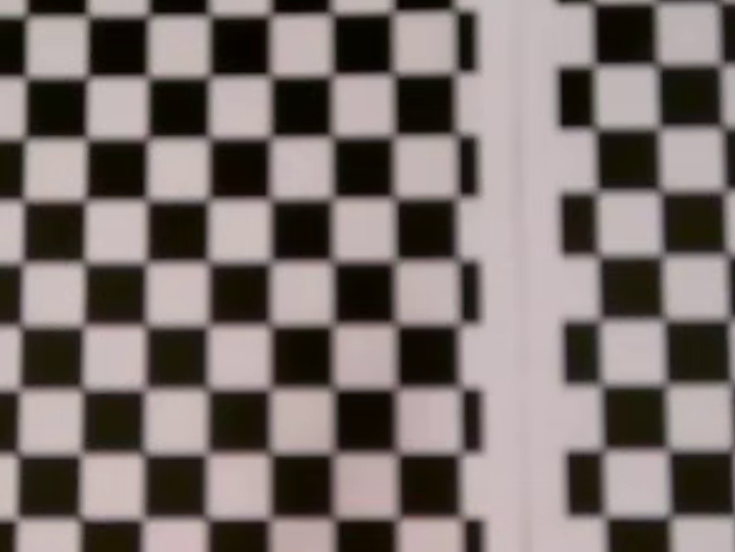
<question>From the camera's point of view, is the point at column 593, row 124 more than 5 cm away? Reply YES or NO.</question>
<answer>YES.</answer>
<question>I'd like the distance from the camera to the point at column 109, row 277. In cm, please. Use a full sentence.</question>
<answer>The point at column 109, row 277 has a depth from the camera of 10.0 cm.</answer>
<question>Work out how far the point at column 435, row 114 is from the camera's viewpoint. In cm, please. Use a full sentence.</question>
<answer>From where the picture was taken, the point at column 435, row 114 is about 10.2 cm away.</answer>
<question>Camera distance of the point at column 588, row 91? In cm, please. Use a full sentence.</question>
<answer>The image puts the point at column 588, row 91 at a depth of 10.3 cm.</answer>
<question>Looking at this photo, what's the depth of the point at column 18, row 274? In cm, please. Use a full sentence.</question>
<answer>The point at column 18, row 274 is at a depth of 10.0 cm.</answer>
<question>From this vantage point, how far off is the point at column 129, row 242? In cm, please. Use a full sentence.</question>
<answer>Measured from the camera, the point at column 129, row 242 is 10.0 cm away.</answer>
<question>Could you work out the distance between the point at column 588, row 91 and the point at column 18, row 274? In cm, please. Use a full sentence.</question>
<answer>The distance from the point at column 588, row 91 to the point at column 18, row 274 is 7.0 cm.</answer>
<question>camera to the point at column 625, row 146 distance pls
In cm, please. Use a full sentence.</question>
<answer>The point at column 625, row 146 has a depth from the camera of 10.3 cm.</answer>
